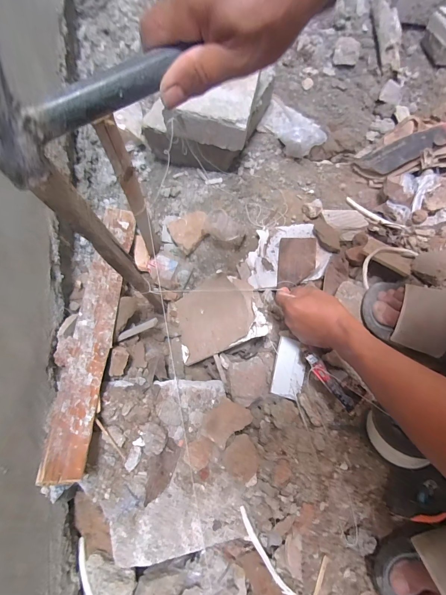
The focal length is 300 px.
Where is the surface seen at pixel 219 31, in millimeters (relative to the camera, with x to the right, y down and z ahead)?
(-2, -160, 179)

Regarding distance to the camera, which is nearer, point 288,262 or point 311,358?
point 311,358

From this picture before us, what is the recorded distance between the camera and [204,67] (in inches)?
7.44

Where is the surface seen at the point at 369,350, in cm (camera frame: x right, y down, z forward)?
(16.1, 5.9, 32.8)

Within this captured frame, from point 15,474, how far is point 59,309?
245mm

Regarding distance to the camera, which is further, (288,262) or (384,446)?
(288,262)

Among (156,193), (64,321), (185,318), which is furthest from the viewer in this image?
(156,193)

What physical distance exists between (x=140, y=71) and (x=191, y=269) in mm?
456

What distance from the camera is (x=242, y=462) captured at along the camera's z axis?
0.410m

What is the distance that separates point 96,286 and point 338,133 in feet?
2.534

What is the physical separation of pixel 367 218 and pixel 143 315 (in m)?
0.539

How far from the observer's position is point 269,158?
2.489 feet

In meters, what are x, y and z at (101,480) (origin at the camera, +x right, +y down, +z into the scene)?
(-0.171, 0.258, 0.418)

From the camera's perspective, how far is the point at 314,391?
0.440 m

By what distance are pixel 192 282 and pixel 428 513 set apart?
0.517 meters

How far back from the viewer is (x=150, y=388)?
46.3 centimetres

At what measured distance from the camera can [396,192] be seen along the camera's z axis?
65.4 centimetres

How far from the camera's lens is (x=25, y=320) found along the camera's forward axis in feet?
1.355

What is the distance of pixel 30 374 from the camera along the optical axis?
408mm

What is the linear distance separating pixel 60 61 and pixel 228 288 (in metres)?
0.697

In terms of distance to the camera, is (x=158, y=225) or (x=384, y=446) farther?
(x=158, y=225)

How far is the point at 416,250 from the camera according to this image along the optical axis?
0.589 m

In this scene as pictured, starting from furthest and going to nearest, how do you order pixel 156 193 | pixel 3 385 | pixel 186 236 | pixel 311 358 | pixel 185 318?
pixel 156 193 → pixel 186 236 → pixel 185 318 → pixel 311 358 → pixel 3 385
